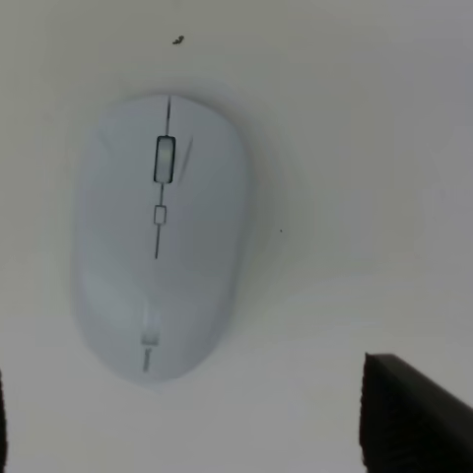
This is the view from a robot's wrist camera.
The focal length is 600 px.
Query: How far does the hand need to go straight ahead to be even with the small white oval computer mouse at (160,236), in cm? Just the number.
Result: 10.8
